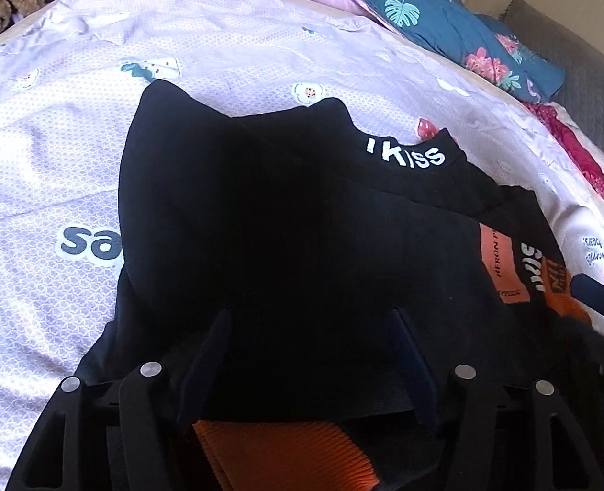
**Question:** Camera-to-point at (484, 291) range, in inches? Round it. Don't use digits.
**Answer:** Seven inches.

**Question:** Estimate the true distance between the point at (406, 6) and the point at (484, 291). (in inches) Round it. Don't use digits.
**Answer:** Thirty-six inches.

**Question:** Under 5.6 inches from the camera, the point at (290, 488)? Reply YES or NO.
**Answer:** YES.

